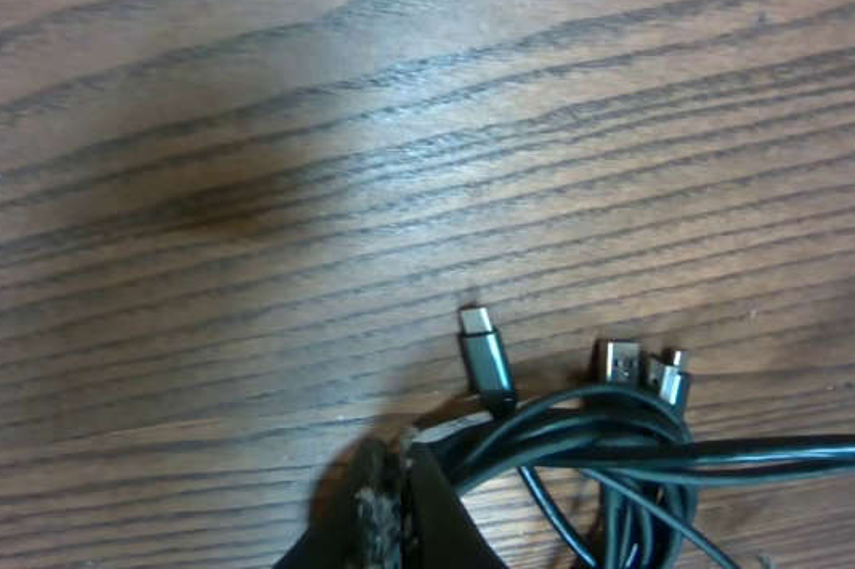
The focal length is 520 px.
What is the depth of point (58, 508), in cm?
14.0
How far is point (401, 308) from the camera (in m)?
0.145
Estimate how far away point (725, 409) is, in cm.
17.4
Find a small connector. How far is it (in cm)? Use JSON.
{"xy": [483, 350], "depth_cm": 14.6}
